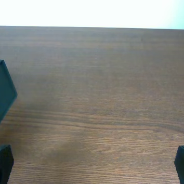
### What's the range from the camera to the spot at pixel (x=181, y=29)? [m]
about 0.569 m

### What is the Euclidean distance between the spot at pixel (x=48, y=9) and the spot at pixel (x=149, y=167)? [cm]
about 54.3 cm

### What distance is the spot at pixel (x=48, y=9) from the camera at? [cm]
about 55.3 cm

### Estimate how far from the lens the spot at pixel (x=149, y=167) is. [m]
about 0.231 m

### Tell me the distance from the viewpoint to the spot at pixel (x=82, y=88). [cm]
about 35.2 cm

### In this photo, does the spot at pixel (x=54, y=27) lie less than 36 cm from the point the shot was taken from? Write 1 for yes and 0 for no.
0

